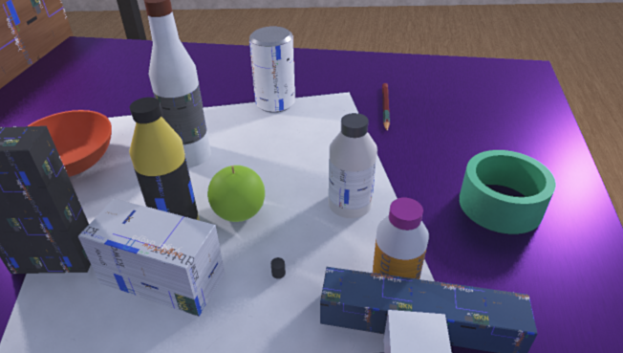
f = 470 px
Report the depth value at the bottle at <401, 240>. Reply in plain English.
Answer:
I'd say 44.8 cm.
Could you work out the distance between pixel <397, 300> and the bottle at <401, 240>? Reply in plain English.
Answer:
It's about 5.6 cm.
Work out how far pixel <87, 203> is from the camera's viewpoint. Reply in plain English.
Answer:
I'd say 60.8 cm.
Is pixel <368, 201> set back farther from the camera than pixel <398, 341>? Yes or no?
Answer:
Yes
